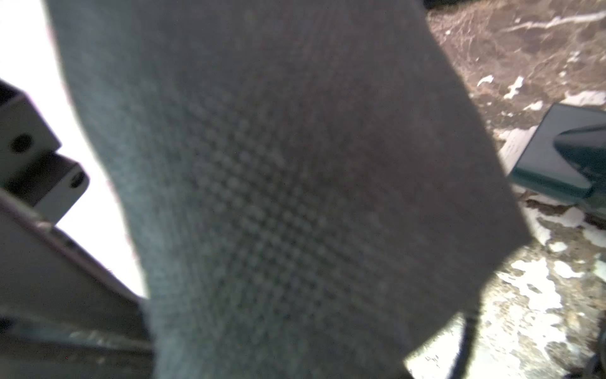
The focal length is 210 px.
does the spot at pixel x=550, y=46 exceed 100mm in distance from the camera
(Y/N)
Y
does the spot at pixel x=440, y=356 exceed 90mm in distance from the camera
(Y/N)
Y
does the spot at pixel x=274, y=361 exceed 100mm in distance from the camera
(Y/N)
N
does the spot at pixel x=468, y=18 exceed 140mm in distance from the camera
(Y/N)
Y
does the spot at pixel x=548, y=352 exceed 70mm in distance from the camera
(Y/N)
Y
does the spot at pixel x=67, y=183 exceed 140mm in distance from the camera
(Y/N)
N
